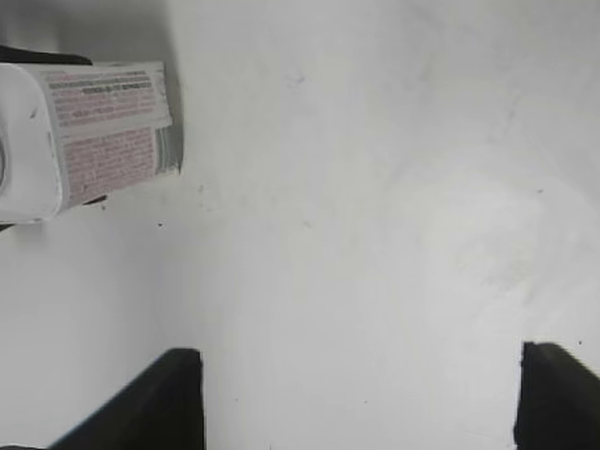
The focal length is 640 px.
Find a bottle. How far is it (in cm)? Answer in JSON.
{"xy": [62, 138], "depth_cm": 22.6}
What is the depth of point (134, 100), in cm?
26.5
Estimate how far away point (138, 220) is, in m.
0.328
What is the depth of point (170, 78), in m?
0.300
